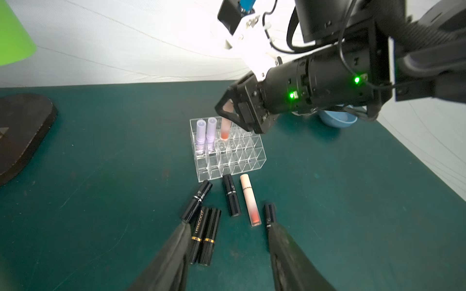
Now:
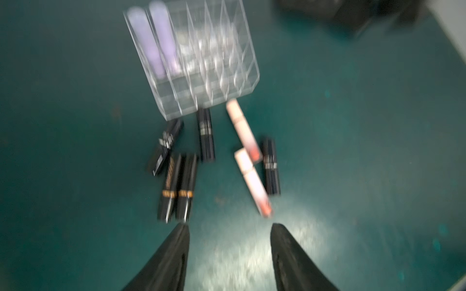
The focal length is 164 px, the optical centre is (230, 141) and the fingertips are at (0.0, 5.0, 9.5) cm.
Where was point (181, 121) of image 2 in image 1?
[211, 184]
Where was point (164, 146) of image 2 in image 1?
[197, 200]
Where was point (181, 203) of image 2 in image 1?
[206, 248]
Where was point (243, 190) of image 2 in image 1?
[254, 247]
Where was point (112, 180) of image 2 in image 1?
[154, 224]
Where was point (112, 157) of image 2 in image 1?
[157, 206]
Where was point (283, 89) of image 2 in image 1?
[283, 170]
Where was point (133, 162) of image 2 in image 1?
[171, 211]
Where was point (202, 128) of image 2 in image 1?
[227, 189]
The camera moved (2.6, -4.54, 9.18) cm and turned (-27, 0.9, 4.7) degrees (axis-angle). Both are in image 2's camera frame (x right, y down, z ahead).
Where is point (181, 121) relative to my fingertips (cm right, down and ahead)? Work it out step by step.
In image 1: (211, 184)
Lens distortion: small
Without the rotation = (211, 184) rotated by (27, -0.9, -4.7) degrees = (209, 107)
Disparity in x = 209 - 181 = 28 px
Pixels from centre = 209 - 230 = -21 px
Depth = (focal length * move right - pixels from centre * move ahead) / disparity = (164 * 2.6 - (-21) * 9.18) / 28 = (426.4 - (-192.78)) / 28 = 619.18 / 28 = 22.1 cm
Right of the camera: about -6.6 cm
Down from the camera: about -2.5 cm
Offset = (right, down, depth) - fingertips = (-6.6, -2.5, 22.1) - (0.0, 5.0, 9.5) = (-6.6, -7.5, 12.6) cm
Would the fingertips close on that exact spot? no
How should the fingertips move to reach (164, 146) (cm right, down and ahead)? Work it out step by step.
In image 1: (197, 200)
Lens distortion: small
Without the rotation = (197, 200) rotated by (27, -0.9, -4.7) degrees = (198, 123)
Disparity in x = 198 - 164 = 34 px
Pixels from centre = 198 - 230 = -32 px
Depth = (focal length * move right - pixels from centre * move ahead) / disparity = (164 * 2.6 - (-32) * 9.18) / 34 = (426.4 - (-293.76)) / 34 = 720.16 / 34 = 21.2 cm
Right of the camera = (x - centre x) * depth / focal length = (164 - 230) * 21.2 / 164 = -8.5 cm
Down from the camera = (y - centre y) * depth / focal length = (146 - 141) * 21.2 / 164 = 0.6 cm
Offset = (right, down, depth) - fingertips = (-8.5, 0.6, 21.2) - (0.0, 5.0, 9.5) = (-8.5, -4.4, 11.7) cm
Would the fingertips close on that exact spot? no
